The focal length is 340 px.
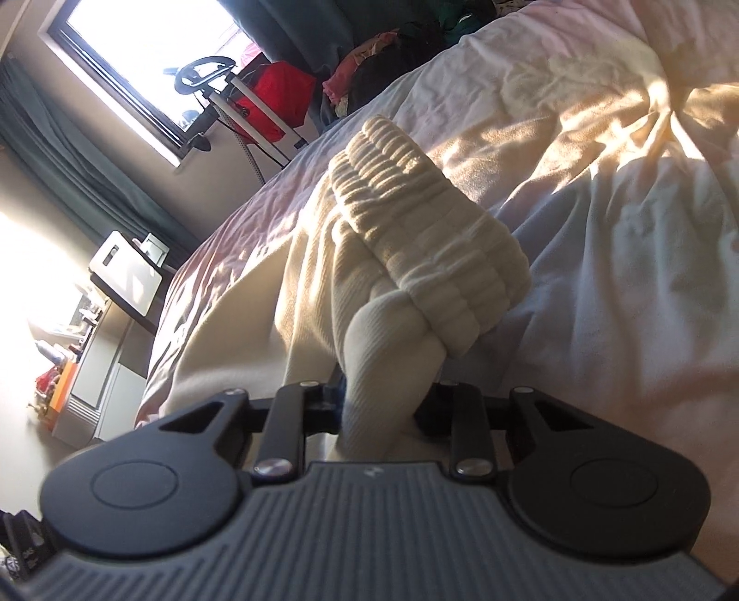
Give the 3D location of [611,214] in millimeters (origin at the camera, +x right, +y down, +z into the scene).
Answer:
(154, -49, 185)

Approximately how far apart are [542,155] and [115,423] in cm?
148.6

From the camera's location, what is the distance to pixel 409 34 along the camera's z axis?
93.5 centimetres

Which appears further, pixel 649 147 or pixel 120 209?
pixel 120 209

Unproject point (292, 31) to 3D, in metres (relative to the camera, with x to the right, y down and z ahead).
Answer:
(-0.371, -1.121, 1.159)

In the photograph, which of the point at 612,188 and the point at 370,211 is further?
the point at 612,188

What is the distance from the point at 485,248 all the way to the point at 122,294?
1.55 meters

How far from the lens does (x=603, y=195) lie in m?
0.20

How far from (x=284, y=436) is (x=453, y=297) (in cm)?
6.0

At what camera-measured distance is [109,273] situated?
1141mm

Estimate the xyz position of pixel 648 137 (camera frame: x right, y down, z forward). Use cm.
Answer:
(21.5, -12.0, 19.0)

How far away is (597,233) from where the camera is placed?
0.18 m

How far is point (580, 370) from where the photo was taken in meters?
0.15

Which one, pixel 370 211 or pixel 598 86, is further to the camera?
pixel 598 86

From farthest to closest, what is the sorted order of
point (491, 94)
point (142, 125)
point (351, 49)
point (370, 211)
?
point (142, 125) > point (351, 49) > point (491, 94) > point (370, 211)

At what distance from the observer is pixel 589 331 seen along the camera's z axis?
0.518 ft

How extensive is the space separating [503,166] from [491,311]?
22.7cm

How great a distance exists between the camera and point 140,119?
1.42 meters

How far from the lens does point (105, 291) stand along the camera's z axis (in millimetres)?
1105

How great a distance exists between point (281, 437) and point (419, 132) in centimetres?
42.9

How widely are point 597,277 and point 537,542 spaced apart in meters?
0.17

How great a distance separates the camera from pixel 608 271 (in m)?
0.17

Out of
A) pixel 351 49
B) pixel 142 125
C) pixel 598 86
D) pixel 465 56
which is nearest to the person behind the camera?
pixel 598 86
